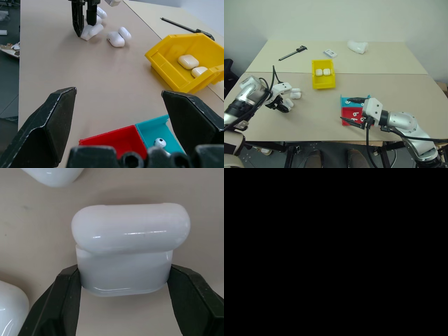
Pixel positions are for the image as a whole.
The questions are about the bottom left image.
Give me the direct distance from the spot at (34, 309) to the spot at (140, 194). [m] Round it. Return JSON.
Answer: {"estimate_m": 0.07}
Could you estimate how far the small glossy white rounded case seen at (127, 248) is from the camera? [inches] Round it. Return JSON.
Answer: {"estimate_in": 3}
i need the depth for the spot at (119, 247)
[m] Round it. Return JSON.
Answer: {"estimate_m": 0.07}
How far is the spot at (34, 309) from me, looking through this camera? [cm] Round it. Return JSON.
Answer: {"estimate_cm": 6}
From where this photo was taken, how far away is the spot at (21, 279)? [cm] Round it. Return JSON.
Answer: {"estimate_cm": 10}
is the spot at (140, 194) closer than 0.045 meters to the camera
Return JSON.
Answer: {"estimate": false}
